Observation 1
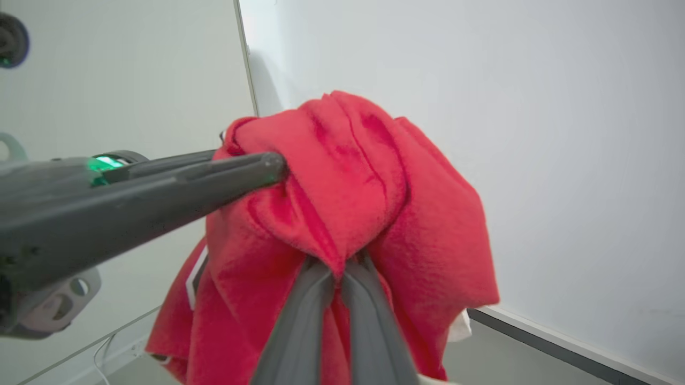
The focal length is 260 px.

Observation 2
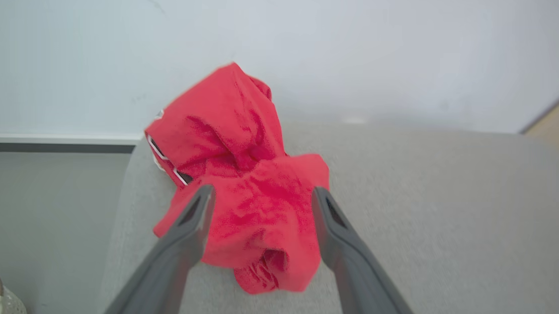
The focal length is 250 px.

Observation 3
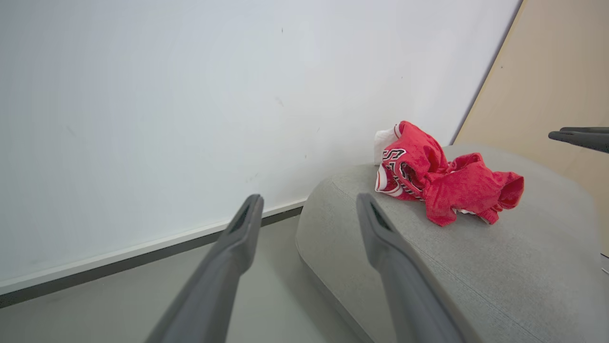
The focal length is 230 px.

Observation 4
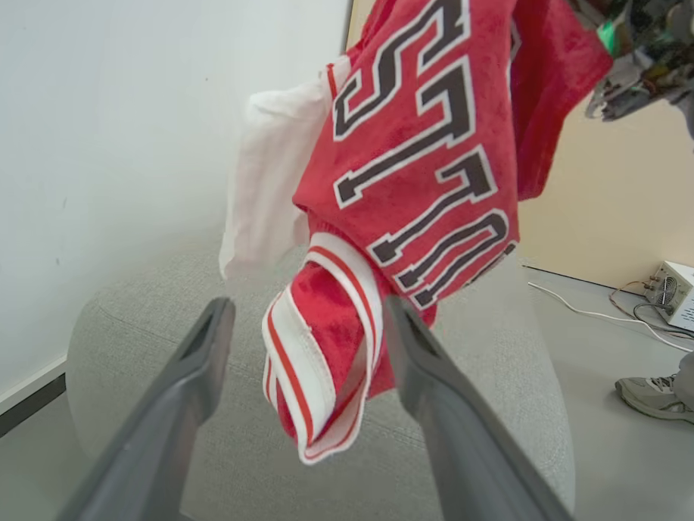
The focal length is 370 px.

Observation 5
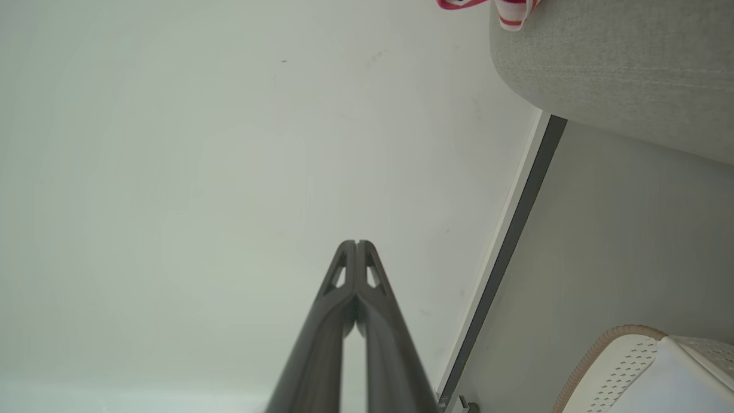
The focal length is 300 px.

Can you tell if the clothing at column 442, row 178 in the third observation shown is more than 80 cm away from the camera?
Nope
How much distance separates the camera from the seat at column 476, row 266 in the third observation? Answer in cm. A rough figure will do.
It's 35 cm away.
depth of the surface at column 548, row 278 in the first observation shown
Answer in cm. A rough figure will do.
I'd estimate 54 cm.
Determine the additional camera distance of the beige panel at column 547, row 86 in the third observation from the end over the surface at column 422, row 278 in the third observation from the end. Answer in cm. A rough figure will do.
About 94 cm.
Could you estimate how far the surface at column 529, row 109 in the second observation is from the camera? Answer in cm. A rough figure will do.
77 cm from the camera.
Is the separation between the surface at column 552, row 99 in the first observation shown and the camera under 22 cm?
Nope
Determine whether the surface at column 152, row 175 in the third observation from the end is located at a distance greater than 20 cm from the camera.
Yep
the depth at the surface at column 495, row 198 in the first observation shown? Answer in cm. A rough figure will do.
56 cm or so.
